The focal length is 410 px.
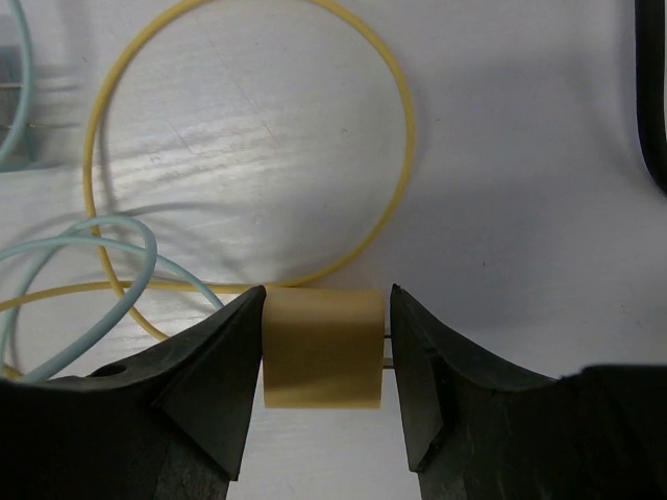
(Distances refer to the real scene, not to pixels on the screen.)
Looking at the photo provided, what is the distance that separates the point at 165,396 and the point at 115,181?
0.108 m

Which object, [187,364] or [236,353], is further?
[236,353]

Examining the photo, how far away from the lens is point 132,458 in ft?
0.201

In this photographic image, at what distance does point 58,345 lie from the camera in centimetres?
16.4

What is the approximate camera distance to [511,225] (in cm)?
15.1

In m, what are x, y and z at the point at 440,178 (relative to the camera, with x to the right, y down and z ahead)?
(0.035, -0.025, 0.147)

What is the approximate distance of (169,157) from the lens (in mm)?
145

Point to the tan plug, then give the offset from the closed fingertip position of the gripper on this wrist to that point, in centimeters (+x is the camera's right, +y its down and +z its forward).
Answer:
(321, 365), offset (-0.1, 1.8, -2.2)

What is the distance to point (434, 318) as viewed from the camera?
0.110 metres

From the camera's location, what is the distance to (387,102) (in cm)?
14.0

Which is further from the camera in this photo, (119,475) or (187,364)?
(187,364)

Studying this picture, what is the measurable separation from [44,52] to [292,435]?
6.73 inches

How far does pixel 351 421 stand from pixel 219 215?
101 millimetres

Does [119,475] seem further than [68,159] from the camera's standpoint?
No

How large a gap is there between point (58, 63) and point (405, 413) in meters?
0.158

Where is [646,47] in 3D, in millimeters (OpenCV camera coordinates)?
(101, -66, 134)

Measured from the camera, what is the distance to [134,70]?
0.453ft

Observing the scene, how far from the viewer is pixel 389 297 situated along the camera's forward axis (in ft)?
0.519
